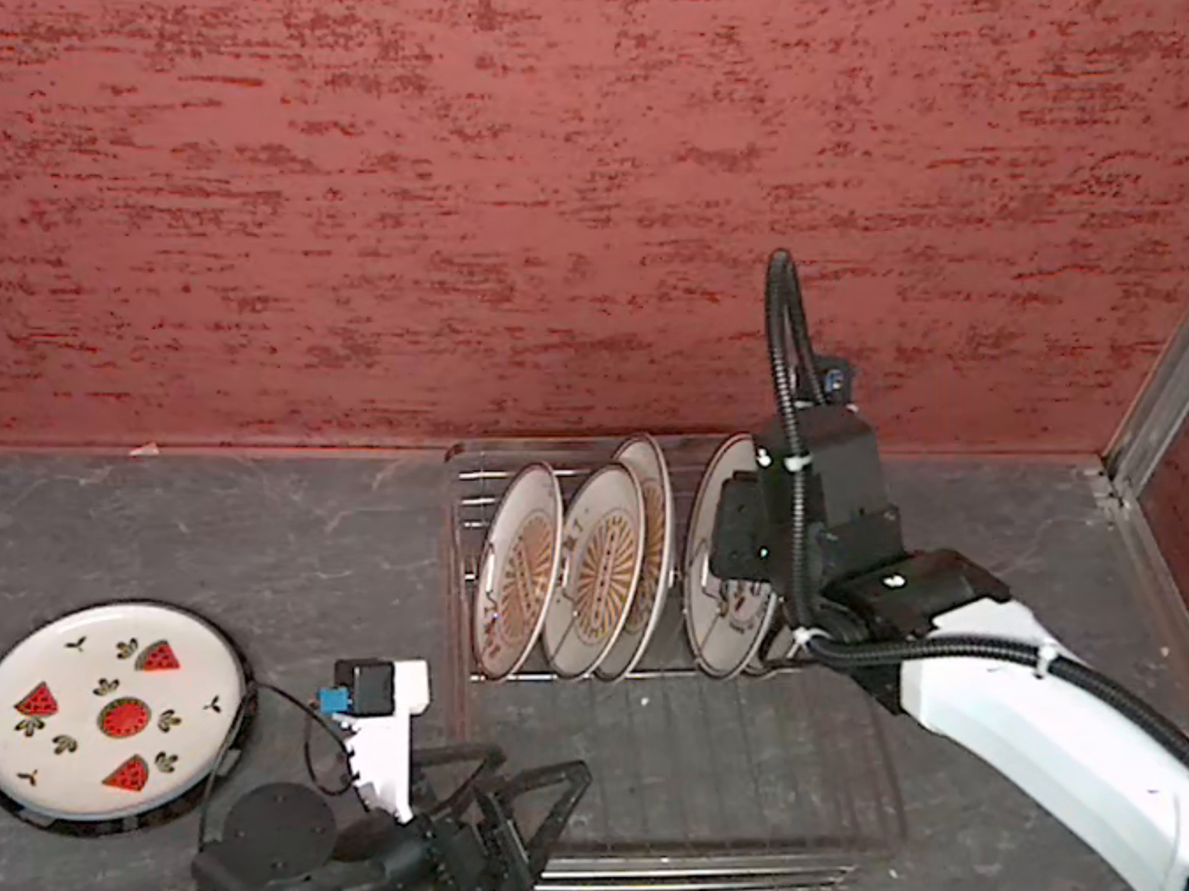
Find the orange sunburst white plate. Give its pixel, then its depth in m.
(515, 581), 1.093 m
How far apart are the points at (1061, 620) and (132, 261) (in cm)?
87.8
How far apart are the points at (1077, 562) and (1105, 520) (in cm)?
8.3
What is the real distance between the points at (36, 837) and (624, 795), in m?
0.453
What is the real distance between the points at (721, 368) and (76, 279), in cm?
59.1
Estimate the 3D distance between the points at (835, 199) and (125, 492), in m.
0.696
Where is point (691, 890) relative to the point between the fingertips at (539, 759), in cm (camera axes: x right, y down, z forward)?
12.1, 11.8, 15.2
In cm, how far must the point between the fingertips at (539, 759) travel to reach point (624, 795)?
24.2
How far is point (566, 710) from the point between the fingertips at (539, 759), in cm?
26.8
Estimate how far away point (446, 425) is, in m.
1.259
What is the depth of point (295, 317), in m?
1.150
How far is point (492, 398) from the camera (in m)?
1.232
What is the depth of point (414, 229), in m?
1.078
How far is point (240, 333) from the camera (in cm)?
116.9
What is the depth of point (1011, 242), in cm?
109.6
